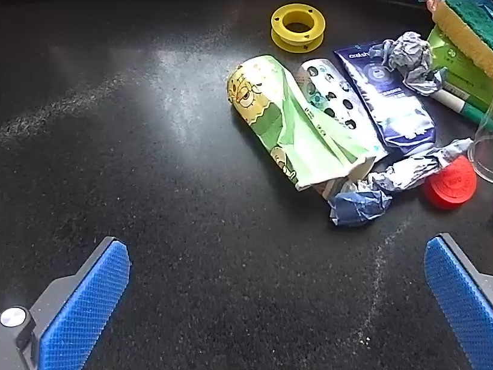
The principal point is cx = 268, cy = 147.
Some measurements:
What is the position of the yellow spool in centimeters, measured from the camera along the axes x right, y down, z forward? 2.4, -12.7, 37.5
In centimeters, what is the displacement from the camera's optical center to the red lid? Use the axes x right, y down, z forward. 15.2, 4.3, 28.5
